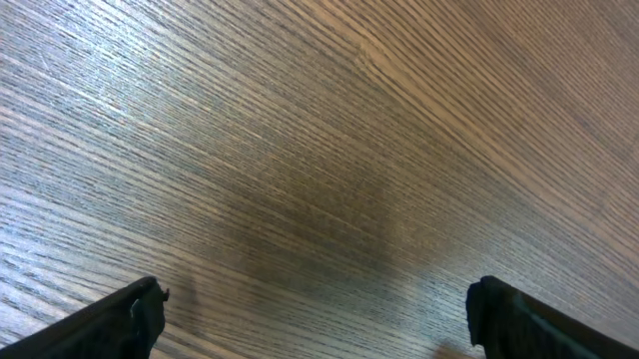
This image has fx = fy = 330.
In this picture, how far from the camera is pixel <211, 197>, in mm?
119 mm.

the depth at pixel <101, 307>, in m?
0.072 m.

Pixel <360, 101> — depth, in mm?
132 mm.

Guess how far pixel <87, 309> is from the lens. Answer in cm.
7.1 cm.

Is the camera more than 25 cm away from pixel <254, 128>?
No.

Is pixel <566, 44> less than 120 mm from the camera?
No.

